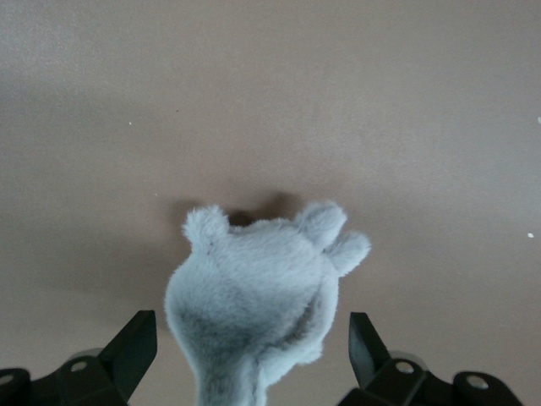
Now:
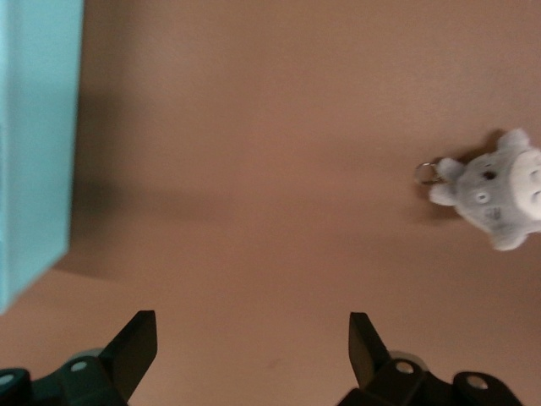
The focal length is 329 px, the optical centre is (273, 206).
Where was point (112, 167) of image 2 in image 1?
out of view
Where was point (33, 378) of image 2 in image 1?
on the gripper
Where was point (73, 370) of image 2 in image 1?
on the gripper
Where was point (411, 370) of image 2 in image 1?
on the gripper
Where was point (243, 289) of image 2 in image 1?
out of view
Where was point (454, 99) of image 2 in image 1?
[272, 55]
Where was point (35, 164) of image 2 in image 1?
out of view
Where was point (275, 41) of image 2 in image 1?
out of view
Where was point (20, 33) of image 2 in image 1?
out of view
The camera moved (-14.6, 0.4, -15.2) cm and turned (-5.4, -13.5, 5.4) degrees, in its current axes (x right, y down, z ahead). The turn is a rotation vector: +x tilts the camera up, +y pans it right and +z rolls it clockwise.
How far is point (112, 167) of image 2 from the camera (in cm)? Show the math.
Match in image 1: out of view, so can't triangulate
Depth by eye ~ 34.3 cm
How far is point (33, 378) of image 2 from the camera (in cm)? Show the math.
Match in image 1: it moves with the camera, so can't triangulate
Depth by eye ~ 43.0 cm
